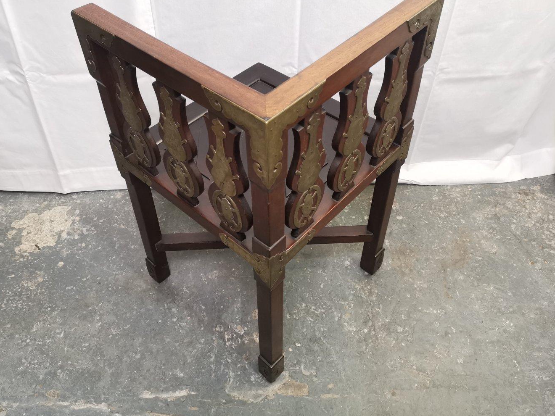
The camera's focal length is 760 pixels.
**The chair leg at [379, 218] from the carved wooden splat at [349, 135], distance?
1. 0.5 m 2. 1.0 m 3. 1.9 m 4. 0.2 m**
1.

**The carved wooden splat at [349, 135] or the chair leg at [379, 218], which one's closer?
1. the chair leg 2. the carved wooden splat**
2.

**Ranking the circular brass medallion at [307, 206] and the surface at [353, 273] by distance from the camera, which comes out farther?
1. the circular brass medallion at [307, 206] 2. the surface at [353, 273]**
2.

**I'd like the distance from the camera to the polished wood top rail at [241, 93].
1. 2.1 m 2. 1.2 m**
2.

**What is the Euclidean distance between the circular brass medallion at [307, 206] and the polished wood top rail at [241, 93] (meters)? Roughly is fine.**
0.3 m.

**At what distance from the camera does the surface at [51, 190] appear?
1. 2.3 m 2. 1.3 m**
1.

